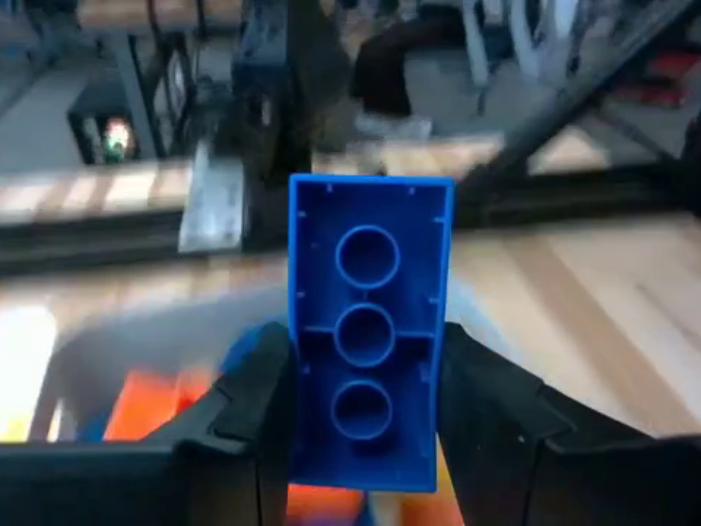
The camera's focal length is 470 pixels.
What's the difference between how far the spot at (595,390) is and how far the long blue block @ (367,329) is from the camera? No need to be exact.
20 centimetres
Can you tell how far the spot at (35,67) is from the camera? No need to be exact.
400 centimetres
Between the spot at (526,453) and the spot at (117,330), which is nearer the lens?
the spot at (526,453)
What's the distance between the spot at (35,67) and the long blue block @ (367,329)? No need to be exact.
513 centimetres
